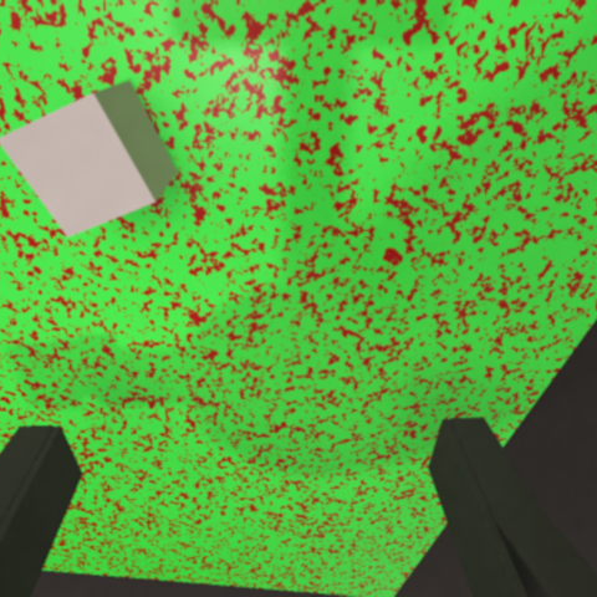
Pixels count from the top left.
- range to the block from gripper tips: 0.080 meters
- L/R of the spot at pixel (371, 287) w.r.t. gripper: right
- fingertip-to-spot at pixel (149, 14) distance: 0.107 meters
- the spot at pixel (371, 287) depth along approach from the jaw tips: 0.039 meters
